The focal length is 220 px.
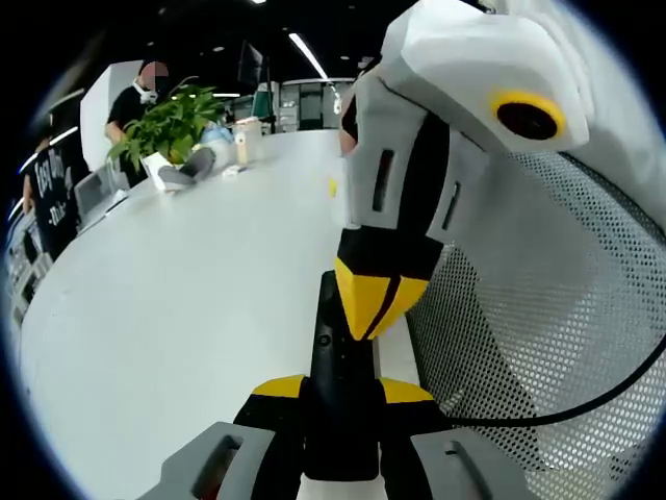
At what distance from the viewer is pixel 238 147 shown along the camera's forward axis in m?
0.477

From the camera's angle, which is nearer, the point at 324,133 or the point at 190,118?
the point at 190,118

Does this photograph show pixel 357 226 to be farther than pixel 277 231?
No

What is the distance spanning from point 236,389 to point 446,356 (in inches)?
6.23

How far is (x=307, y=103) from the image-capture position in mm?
4651

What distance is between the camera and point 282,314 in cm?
16.7

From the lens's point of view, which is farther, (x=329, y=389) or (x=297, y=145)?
(x=297, y=145)

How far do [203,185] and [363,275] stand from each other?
1.732 feet

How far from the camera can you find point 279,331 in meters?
0.154

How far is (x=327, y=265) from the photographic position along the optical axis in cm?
21.2

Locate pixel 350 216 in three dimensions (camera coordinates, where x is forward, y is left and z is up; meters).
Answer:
(0.085, -0.002, 0.021)

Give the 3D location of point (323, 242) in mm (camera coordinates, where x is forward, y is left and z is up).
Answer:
(241, 23, 30)

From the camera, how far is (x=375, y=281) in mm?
101

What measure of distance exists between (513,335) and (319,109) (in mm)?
6449

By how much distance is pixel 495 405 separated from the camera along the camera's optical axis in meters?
0.104

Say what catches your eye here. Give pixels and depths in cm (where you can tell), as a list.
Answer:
- slim black remote control (335,359): 11.5 cm
- white table (187,292): 17.9 cm
- person (135,99)
- potted plant (172,125)

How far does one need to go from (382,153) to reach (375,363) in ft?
0.393

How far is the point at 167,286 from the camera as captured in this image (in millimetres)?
182
